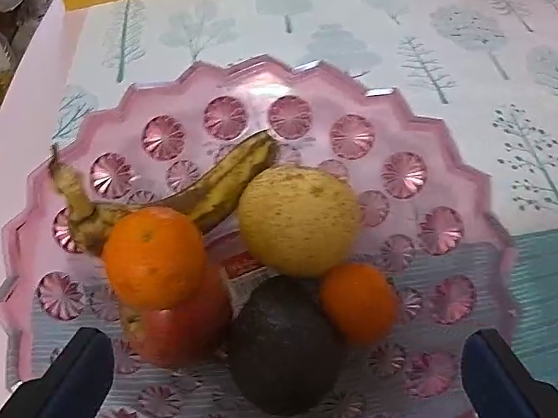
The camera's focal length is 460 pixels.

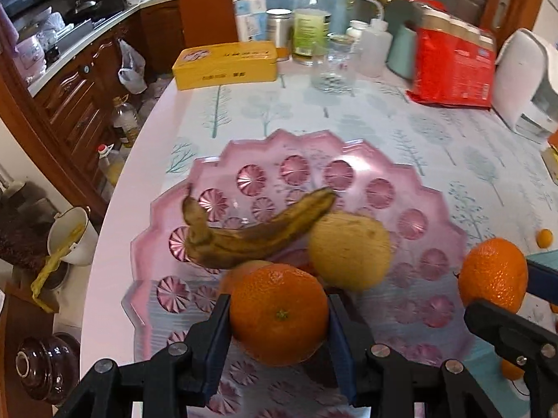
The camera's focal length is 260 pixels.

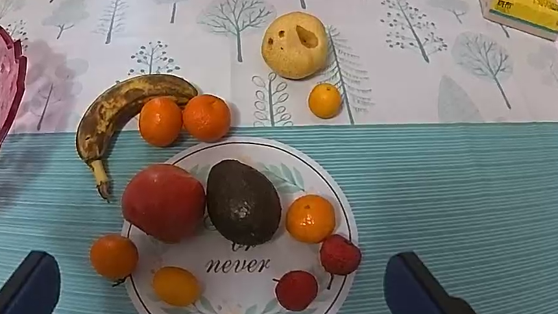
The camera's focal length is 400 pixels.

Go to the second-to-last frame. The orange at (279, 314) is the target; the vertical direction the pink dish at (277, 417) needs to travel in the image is up.
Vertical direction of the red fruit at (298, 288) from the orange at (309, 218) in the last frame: down
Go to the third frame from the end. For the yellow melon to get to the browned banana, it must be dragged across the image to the left.
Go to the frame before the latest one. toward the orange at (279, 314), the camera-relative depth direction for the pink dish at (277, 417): closer
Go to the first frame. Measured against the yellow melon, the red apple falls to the left in the image.
